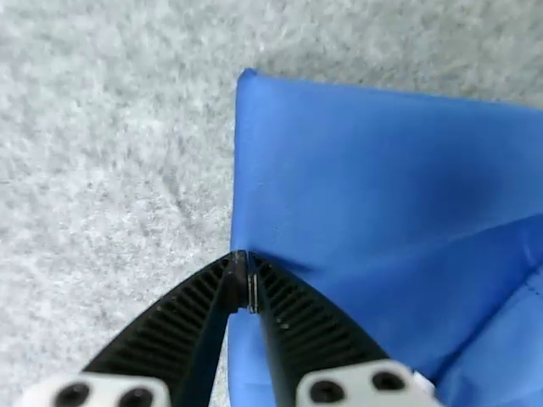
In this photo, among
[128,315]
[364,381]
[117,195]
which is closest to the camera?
[364,381]

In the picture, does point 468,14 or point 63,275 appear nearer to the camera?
point 468,14

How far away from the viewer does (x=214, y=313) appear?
99mm

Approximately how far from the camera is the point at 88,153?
14.0cm

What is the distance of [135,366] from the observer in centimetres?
8.0

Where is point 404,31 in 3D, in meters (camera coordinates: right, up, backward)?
(0.045, 0.052, -0.122)

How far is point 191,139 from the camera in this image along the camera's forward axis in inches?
5.41

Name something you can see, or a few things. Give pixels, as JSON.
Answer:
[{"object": "blue shirt", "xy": [382, 195]}]

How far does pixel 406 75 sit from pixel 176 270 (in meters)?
0.114

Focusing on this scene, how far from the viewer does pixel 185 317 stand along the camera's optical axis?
0.313 ft

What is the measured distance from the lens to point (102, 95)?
0.429ft

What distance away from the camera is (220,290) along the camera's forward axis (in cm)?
10.5

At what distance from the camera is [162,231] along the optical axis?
15.4 cm

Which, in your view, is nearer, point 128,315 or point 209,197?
point 209,197

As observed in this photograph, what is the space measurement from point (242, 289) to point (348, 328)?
3.5 cm

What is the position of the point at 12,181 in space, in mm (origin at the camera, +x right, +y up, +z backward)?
(-93, 6, -145)

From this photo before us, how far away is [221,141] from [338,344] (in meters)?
0.081

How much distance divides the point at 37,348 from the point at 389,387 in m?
0.172
